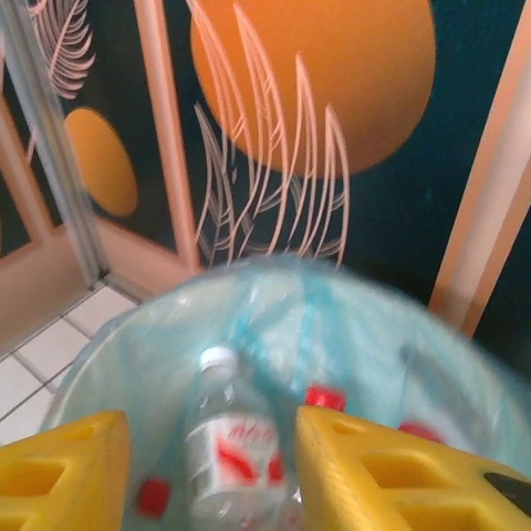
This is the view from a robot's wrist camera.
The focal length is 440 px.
Input: How much approach distance remains between the fingertips and the white cap seen at (219,354)? In inches, please.
Output: 8.6 inches
Input: For the fingers to point straight at the white-capped bottle seen at (231,448), how much horizontal and vertical travel is needed? In inches, please.
Output: right: 0.7 inches, down: 6.5 inches
Input: can u tell if the white cap seen at (219,354) is left or right of gripper
Output: right
Input: Going 3 inches along the direction the fingers point: short of the white-capped bottle seen at (231,448) still? Yes or no?
Output: yes
